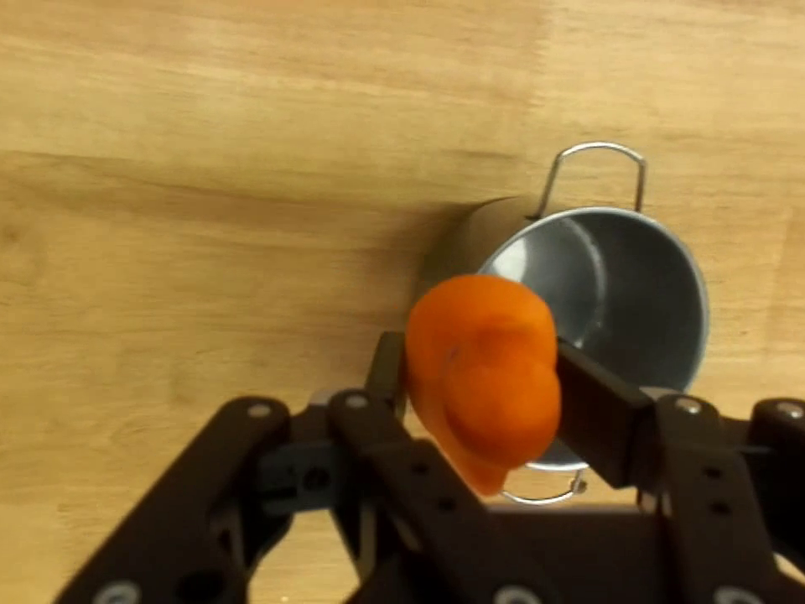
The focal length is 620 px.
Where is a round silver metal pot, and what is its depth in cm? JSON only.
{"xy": [609, 267], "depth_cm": 26.5}
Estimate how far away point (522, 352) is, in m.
0.128
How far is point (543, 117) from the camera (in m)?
0.257
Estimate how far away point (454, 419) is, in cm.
13.0
